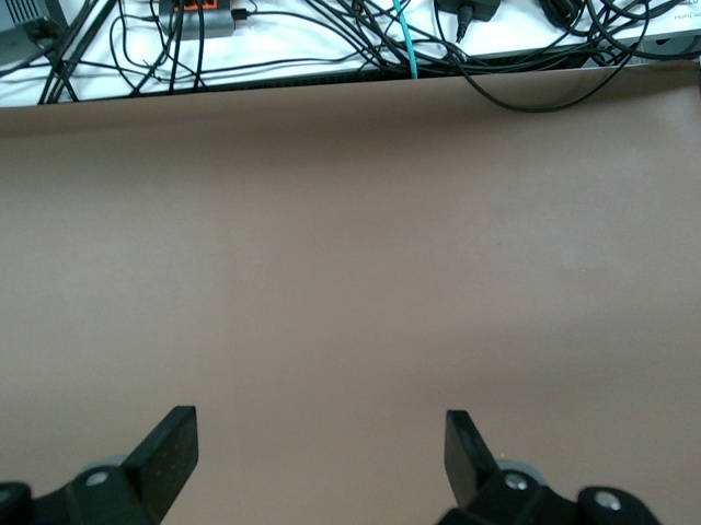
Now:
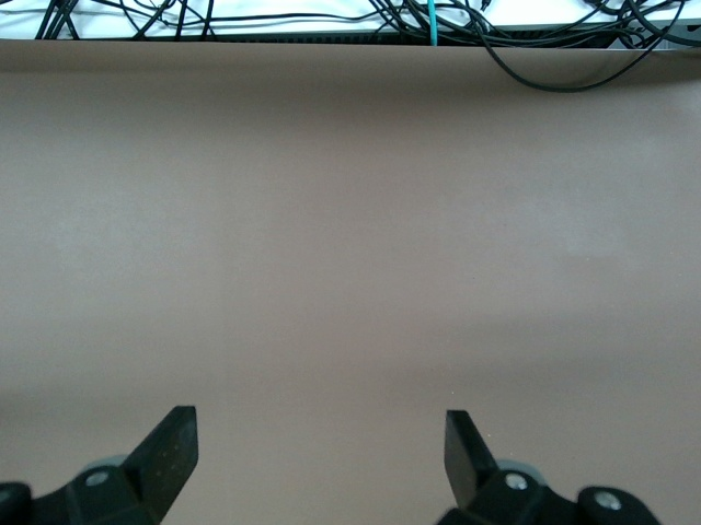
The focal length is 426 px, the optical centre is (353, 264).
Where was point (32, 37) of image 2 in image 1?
[34, 103]
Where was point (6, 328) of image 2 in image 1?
[18, 383]
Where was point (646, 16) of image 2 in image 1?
[614, 36]
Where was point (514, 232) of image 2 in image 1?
[508, 250]
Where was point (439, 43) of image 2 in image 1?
[420, 75]
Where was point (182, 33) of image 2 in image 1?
[175, 87]
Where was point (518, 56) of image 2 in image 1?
[496, 82]
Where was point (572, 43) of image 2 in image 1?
[547, 65]
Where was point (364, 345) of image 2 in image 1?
[370, 373]
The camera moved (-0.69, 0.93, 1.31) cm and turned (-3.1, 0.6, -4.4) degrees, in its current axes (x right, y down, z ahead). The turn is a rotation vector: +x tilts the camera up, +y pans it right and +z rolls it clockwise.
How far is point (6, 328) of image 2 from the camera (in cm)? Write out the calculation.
Match in image 1: (18, 383)
Lens distortion: small
Without the rotation = (18, 383) rotated by (3.1, -0.6, 4.4) degrees = (8, 333)
Shift in y = 333 - 328 = 5 px, too small to triangulate
Estimated depth: about 53.0 cm
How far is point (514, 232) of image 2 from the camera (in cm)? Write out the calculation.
Match in image 1: (508, 250)
Lens distortion: small
Without the rotation = (508, 250) rotated by (3.1, -0.6, 4.4) degrees = (505, 239)
Shift in x = 505 - 514 = -9 px, too small to triangulate
Estimated depth: about 57.9 cm
